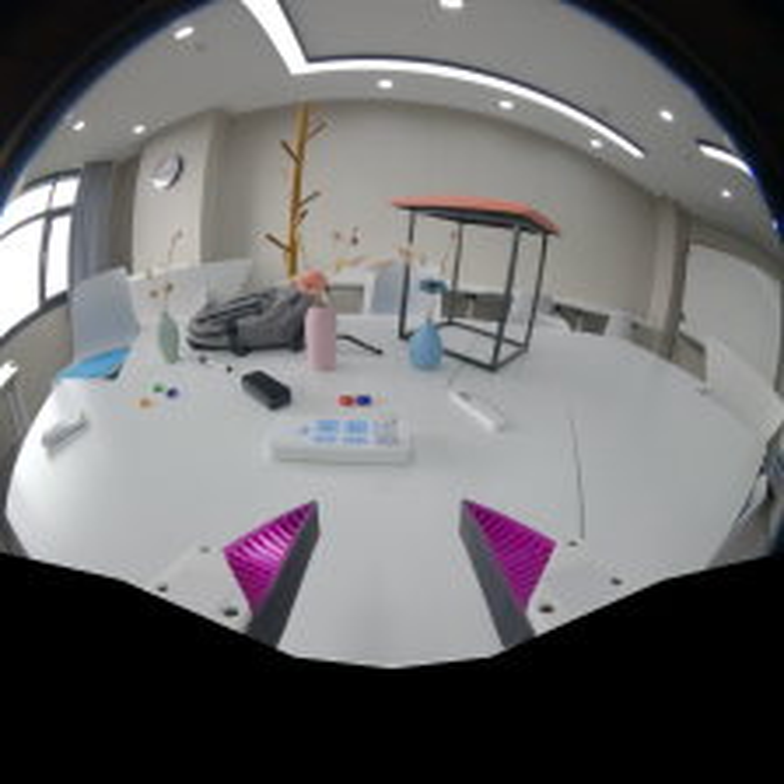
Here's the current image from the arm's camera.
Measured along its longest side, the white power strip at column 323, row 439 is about 211 millimeters.
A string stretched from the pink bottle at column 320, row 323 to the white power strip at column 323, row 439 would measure 337 millimeters.
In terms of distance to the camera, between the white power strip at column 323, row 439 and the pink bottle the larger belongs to the pink bottle.
